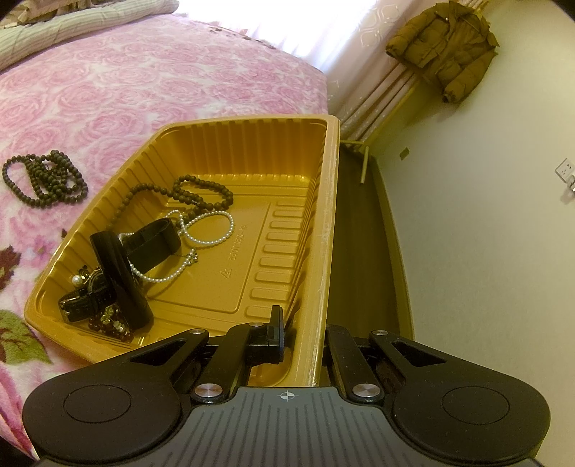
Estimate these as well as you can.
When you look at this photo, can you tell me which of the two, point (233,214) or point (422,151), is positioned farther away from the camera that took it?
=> Point (422,151)
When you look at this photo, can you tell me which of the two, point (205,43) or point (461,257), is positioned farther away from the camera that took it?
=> Point (461,257)
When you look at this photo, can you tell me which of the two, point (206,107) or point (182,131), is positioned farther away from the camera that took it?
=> Point (206,107)
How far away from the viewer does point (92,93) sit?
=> Approx. 0.320 m
